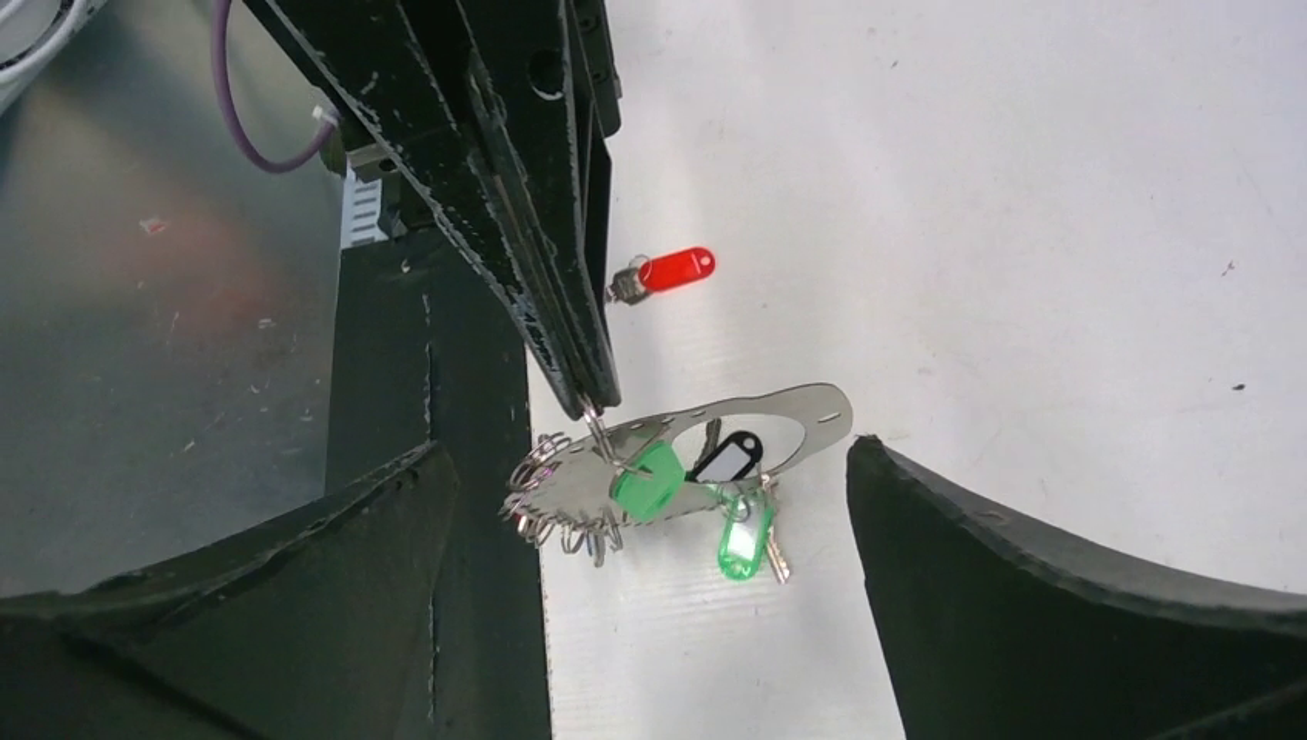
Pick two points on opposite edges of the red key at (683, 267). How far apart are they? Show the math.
Physical size ~ 4.9 cm
Edges: (638, 280), (714, 259)
Size in pixels = sqrt((714 - 638)**2 + (280 - 259)**2) = 79 px
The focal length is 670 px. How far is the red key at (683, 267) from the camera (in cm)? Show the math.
Depth = focal length * physical size / size in pixels = 670 * 4.9 / 79 = 41.6 cm
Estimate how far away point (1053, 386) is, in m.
0.359
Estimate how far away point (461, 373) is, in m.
0.407
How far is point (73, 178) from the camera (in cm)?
51.8
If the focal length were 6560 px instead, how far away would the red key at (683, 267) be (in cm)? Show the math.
Depth = focal length * physical size / size in pixels = 6560 * 4.9 / 79 = 406.9 cm
